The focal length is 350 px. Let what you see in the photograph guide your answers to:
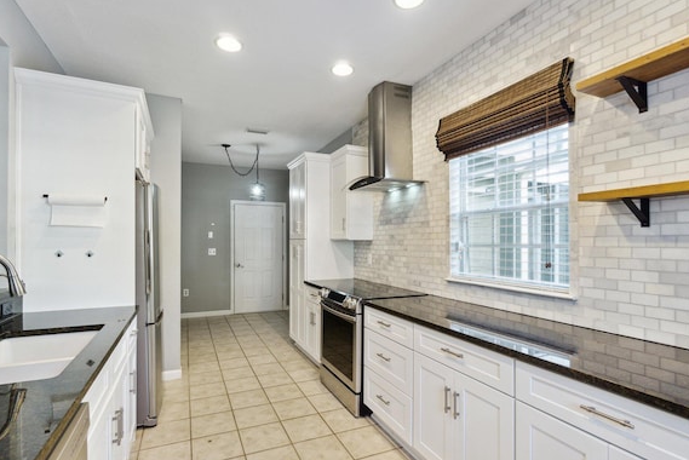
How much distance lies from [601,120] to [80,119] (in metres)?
2.93

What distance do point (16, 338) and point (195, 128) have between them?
3257mm

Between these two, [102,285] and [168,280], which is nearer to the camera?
[102,285]

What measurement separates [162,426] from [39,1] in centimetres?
285

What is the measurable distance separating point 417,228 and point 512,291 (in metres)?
1.07

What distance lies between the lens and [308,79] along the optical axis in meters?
3.03

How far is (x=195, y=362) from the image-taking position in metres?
3.76

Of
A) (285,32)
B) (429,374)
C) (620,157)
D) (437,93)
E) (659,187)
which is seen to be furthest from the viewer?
(437,93)

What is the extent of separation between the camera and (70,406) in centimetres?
95

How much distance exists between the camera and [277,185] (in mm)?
6755

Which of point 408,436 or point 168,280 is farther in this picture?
point 168,280

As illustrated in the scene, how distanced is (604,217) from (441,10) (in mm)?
1497

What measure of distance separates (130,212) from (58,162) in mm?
479

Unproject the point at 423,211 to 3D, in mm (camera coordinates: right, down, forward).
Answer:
(670, -159, 2981)

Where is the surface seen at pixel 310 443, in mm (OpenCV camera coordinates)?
(-230, 1439, 2305)

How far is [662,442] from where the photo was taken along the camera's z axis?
1002 mm

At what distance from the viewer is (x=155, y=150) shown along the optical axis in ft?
10.8

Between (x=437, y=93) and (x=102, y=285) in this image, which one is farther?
(x=437, y=93)

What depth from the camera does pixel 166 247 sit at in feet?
10.9

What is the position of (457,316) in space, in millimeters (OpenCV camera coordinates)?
(664, 513, 2059)

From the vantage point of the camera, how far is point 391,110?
3.08 m

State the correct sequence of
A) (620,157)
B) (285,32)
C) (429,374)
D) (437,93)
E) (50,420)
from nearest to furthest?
(50,420), (620,157), (429,374), (285,32), (437,93)

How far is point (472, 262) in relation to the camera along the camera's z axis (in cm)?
253
